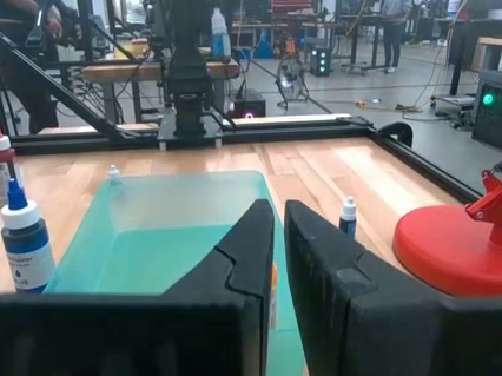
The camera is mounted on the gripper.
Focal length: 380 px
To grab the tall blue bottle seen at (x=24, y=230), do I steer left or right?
Left
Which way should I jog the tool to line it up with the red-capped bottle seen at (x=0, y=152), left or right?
Left
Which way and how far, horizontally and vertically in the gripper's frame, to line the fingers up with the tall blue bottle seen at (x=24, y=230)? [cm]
16.9 cm left / 8.7 cm down
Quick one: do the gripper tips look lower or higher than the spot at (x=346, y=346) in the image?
Higher
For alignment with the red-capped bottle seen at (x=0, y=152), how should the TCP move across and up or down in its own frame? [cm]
24.5 cm left / 6.3 cm down
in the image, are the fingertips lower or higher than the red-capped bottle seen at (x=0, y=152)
Lower
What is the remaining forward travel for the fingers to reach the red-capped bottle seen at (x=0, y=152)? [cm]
25.3 cm
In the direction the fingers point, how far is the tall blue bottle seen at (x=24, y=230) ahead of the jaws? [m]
0.146 m
